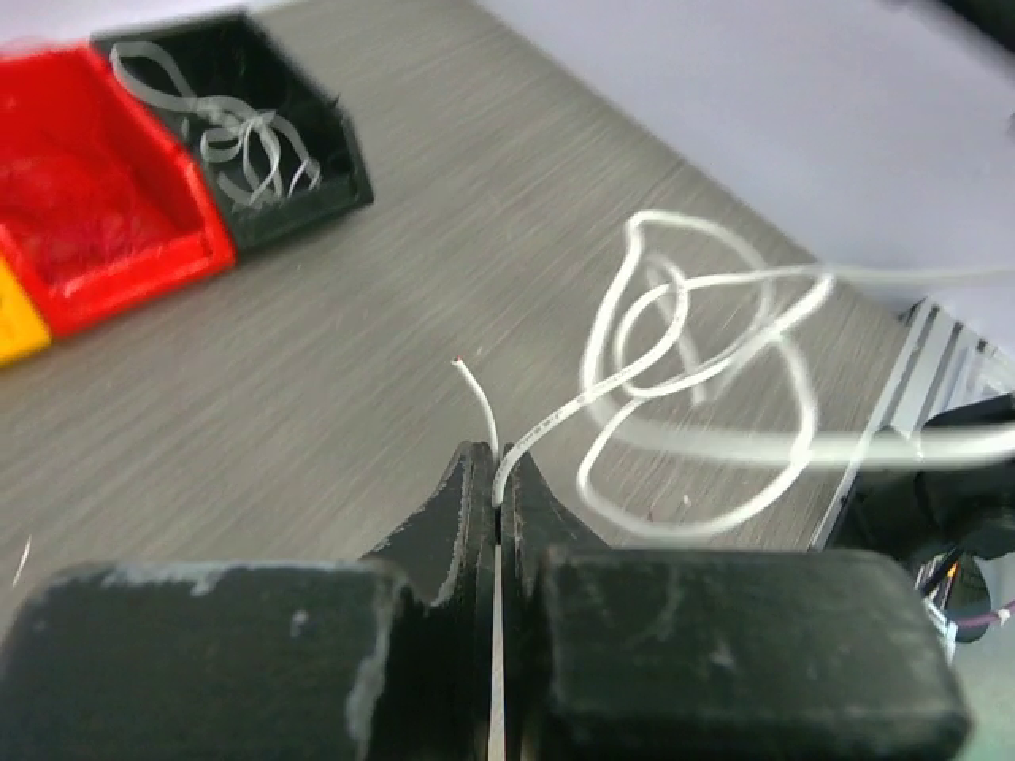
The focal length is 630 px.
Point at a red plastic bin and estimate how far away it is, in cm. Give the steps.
Position in the image: (111, 222)
Opposite edges: (34, 53), (139, 302)
Size in the image = sqrt((139 - 34)^2 + (302 - 53)^2) = 270 px
Real size: about 18.5 cm
Depth = focal length * real size / size in the image = 630 * 18.5 / 270 = 43.2 cm
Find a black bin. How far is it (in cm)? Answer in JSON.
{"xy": [224, 54], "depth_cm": 50.0}
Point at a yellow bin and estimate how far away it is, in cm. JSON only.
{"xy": [22, 328], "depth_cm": 36.1}
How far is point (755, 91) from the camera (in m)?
0.646
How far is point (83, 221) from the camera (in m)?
0.445
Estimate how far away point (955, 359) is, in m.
0.644
